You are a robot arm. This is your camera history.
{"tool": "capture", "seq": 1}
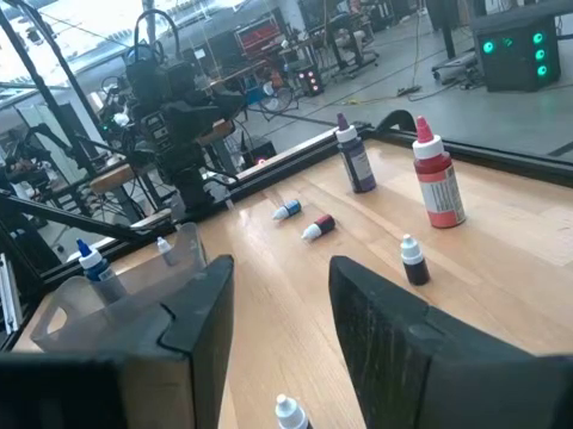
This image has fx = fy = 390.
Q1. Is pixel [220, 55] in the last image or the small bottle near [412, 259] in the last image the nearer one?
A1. The small bottle near [412, 259] in the last image

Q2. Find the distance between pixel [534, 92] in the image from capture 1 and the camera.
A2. Around 304.5 centimetres

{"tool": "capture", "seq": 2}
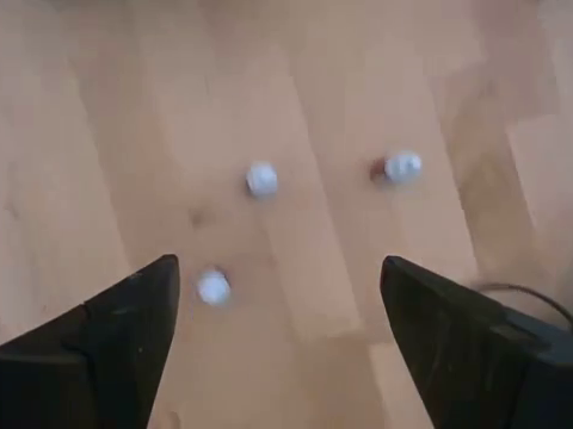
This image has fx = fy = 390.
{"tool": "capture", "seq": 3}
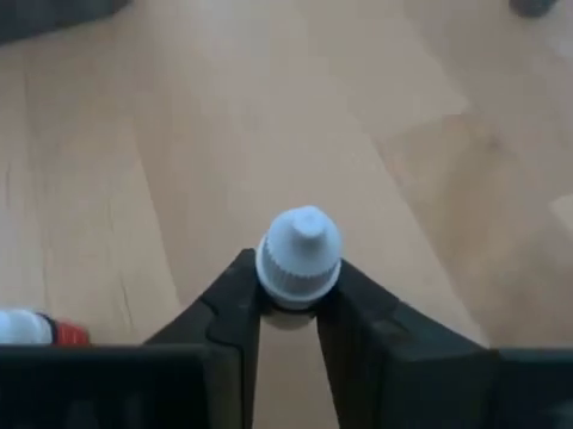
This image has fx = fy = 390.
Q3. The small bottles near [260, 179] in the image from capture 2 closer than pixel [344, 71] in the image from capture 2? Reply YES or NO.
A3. YES

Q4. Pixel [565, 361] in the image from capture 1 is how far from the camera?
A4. Around 4.1 centimetres

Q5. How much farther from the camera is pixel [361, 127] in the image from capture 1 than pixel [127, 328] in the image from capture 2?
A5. 73.3 centimetres

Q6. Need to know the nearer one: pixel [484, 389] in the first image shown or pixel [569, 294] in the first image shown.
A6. Pixel [484, 389] in the first image shown

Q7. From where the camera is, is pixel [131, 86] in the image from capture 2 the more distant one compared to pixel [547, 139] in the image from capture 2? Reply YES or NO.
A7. NO

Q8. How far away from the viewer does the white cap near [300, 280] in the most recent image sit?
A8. Around 7.7 centimetres

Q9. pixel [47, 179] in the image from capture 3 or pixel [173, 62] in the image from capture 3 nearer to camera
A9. Pixel [47, 179] in the image from capture 3

